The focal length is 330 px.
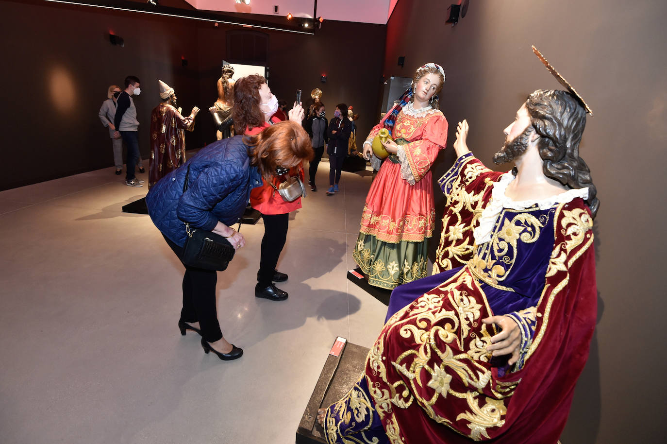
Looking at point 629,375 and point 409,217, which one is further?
point 409,217

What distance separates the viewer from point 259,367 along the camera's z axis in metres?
2.04

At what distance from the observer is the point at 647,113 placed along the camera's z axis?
1.22 m

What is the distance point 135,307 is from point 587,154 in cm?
298

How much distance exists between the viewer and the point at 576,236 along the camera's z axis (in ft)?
3.38

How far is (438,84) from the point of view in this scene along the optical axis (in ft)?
7.49

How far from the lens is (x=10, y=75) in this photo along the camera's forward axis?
15.1 ft

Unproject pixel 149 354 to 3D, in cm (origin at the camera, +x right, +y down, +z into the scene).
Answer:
(-115, 83, 205)

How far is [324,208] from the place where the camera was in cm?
533

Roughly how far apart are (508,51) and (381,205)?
140 centimetres

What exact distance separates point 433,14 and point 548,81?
3105 millimetres

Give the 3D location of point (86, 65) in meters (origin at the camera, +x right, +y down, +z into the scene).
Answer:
(-4.45, -2.81, 5.92)

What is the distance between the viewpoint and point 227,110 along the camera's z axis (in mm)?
3658

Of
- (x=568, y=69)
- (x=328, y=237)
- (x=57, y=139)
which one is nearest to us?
(x=568, y=69)

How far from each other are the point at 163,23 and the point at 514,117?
881 centimetres

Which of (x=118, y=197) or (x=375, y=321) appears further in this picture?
(x=118, y=197)

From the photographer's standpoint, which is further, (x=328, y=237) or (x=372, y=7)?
(x=372, y=7)

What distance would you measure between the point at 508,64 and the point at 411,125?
78 cm

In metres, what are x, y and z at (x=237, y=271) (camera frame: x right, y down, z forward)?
(-0.91, 0.47, 3.11)

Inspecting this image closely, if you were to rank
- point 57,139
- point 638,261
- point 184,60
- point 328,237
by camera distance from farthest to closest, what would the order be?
point 184,60 → point 57,139 → point 328,237 → point 638,261

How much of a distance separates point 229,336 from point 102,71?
259 inches

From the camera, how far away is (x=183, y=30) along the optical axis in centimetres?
883

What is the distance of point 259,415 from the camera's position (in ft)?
5.73
